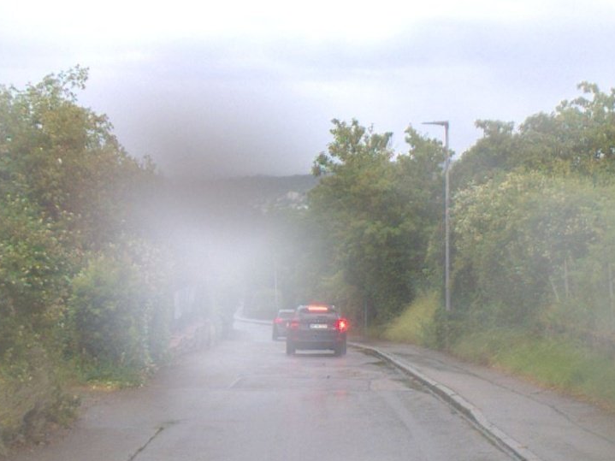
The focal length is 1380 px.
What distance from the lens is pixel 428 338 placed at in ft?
138

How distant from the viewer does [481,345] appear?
97.2 feet

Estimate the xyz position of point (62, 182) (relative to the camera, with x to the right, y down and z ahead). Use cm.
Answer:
(-251, -47, 1431)

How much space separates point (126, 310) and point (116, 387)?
1405 mm

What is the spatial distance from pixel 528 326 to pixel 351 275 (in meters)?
36.4

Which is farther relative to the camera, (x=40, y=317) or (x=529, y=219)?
(x=529, y=219)

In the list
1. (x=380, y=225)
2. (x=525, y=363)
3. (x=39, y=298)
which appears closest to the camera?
(x=39, y=298)

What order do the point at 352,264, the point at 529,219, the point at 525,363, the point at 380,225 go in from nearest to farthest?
1. the point at 525,363
2. the point at 529,219
3. the point at 380,225
4. the point at 352,264

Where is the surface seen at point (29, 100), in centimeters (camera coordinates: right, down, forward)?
(-322, -143, 1624)

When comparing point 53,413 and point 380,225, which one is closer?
point 53,413

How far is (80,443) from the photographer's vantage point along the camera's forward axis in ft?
49.9

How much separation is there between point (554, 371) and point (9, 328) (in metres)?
11.3

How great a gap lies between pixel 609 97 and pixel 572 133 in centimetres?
194

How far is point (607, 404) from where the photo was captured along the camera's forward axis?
57.9 ft

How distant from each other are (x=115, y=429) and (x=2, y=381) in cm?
387

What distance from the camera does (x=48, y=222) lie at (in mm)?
14838

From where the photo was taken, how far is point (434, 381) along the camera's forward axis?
24.8 meters

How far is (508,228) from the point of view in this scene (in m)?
29.9

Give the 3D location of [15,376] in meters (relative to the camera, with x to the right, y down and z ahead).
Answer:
(-2.77, 1.34, 13.26)

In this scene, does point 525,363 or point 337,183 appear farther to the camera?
point 337,183

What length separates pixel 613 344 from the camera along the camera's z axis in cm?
2143

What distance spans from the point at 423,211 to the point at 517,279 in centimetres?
2616

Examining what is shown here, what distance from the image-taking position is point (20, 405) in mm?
13151
